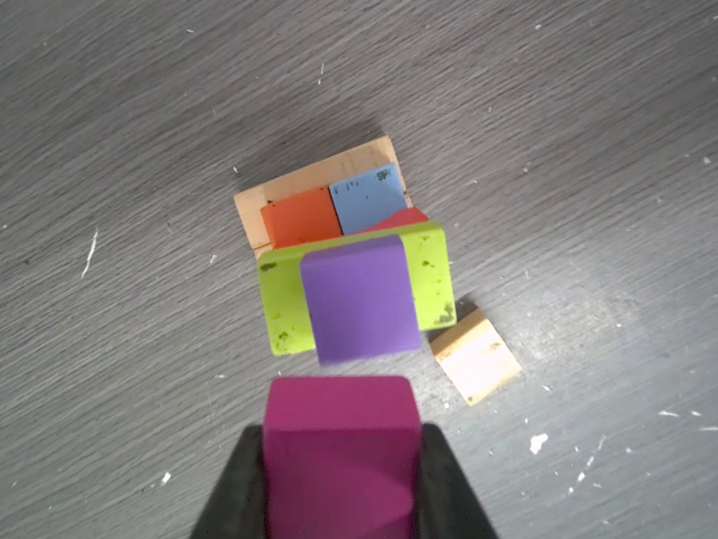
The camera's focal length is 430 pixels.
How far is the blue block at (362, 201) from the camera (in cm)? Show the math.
True span ≈ 2.9 cm
Edge pixels: (336, 211), (403, 188)
Apparent span = √((403 − 336)² + (211 − 188)²) = 71 px
Distance = focal length × true span ÷ apparent span = 430 × 2.9 ÷ 71 = 17.6 cm
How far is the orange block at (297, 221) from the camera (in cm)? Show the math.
True span ≈ 2.9 cm
Edge pixels: (267, 230), (335, 210)
Apparent span = √((335 − 267)² + (230 − 210)²) = 71 px
Distance = focal length × true span ÷ apparent span = 430 × 2.9 ÷ 71 = 17.6 cm
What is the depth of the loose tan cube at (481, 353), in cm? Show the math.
True span ≈ 3.0 cm
Edge pixels: (448, 376), (502, 339)
Apparent span = √((502 − 448)² + (376 − 339)²) = 65 px
Distance = focal length × true span ÷ apparent span = 430 × 3.0 ÷ 65 = 19.8 cm
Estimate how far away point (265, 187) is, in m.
0.194
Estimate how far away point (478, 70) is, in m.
0.199
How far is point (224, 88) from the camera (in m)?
0.204
